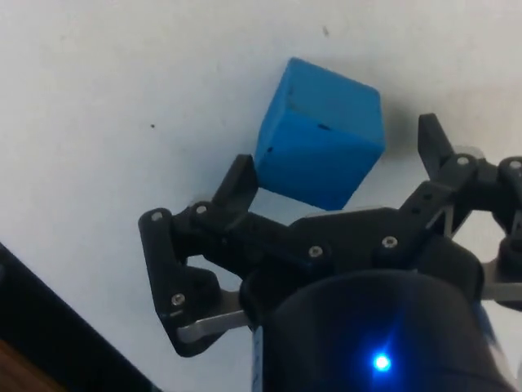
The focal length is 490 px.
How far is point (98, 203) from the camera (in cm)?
34.4
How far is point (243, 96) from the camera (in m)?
0.270
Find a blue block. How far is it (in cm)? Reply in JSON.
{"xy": [320, 133], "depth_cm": 22.1}
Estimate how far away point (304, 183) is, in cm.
24.3
